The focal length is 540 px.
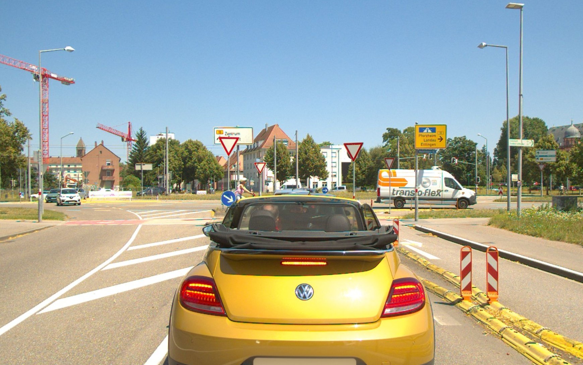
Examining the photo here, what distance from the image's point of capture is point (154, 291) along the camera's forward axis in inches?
318

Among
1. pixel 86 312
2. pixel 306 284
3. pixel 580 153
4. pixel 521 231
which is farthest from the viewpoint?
pixel 580 153

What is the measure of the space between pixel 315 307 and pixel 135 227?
2032 cm

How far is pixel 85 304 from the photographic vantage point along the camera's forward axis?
24.3 feet

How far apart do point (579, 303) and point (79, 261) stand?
9832 millimetres

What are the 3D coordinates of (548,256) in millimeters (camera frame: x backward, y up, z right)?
(-11584, -1515, 5564)

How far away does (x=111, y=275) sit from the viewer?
9849 mm

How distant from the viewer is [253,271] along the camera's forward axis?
11.1ft

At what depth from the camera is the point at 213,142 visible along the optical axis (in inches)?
981

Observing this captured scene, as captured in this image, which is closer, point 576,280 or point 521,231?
point 576,280

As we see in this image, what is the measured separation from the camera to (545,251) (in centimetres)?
1222

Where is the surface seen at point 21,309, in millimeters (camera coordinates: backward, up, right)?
(-7108, -1567, -3500)

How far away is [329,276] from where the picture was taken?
3.40 metres

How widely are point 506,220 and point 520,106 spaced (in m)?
4.34

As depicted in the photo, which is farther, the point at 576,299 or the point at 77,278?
the point at 77,278

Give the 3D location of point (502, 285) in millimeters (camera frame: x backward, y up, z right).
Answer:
(-8702, -1596, 3429)

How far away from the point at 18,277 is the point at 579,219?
17735 millimetres

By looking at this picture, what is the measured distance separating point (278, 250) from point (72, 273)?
8.04 meters

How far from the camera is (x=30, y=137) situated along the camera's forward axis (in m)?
38.3

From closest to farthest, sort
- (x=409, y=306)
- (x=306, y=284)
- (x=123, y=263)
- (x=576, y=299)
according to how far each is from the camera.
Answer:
(x=306, y=284)
(x=409, y=306)
(x=576, y=299)
(x=123, y=263)

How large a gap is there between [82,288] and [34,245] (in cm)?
880

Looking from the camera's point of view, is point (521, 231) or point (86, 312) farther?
point (521, 231)

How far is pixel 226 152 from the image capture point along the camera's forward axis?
21.4m
